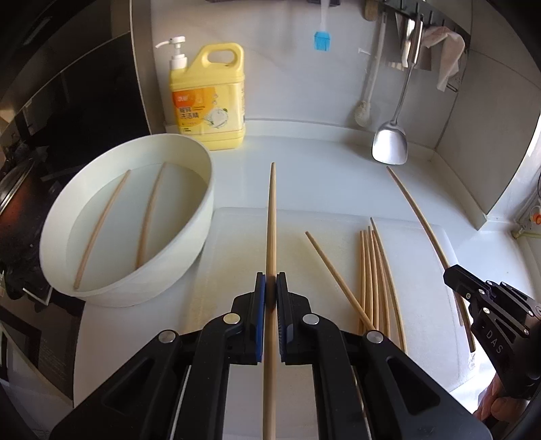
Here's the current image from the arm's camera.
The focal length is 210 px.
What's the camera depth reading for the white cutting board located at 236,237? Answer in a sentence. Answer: From the viewpoint of this photo, the white cutting board located at 236,237 is 10.0 inches away.
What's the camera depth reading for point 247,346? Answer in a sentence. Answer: From the viewpoint of this photo, point 247,346 is 2.6 inches away.
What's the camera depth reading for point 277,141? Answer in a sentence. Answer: From the viewpoint of this photo, point 277,141 is 16.9 inches away.
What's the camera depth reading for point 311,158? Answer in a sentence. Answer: From the viewpoint of this photo, point 311,158 is 15.4 inches away.
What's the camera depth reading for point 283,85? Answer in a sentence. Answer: From the viewpoint of this photo, point 283,85 is 14.4 inches away.
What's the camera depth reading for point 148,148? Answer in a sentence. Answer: From the viewpoint of this photo, point 148,148 is 12.0 inches away.
